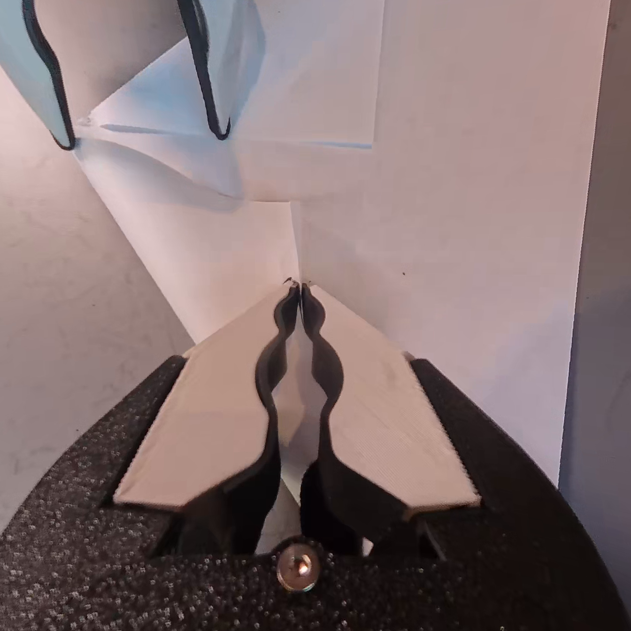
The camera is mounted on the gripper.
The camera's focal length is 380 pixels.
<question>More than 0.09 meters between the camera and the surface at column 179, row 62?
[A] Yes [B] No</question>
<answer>A</answer>
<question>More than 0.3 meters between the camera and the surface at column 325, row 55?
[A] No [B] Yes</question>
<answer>A</answer>
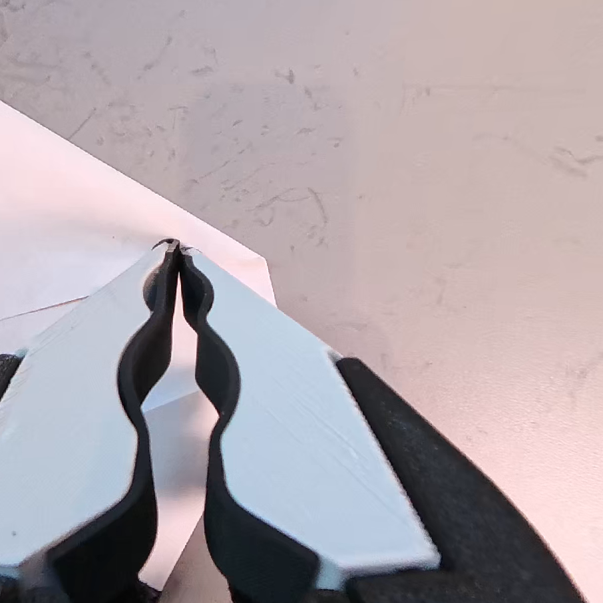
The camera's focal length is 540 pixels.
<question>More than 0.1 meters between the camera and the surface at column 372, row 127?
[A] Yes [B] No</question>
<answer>A</answer>
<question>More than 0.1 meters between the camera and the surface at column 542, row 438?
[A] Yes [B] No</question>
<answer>A</answer>
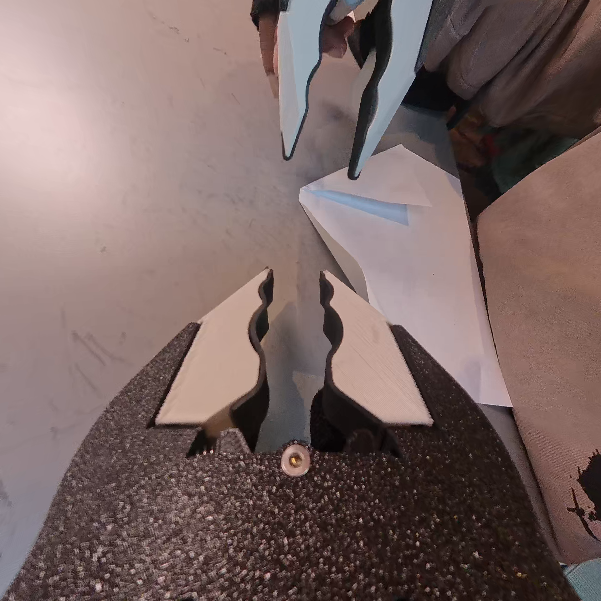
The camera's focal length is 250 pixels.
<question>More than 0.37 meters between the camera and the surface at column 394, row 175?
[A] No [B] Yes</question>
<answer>A</answer>
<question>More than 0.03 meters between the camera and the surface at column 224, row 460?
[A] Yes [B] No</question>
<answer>A</answer>
